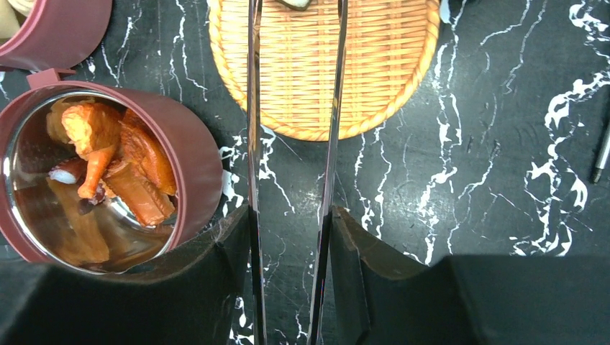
From the fingertips, how far forward (along the gripper axis) is the round woven orange-tan plate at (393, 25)? Reply in plain English.
That'd be 16.3 cm.
For the round woven orange-tan plate, what's the left/right correction for the gripper? Reply in plain English.
Should be 7.9 cm to the right.
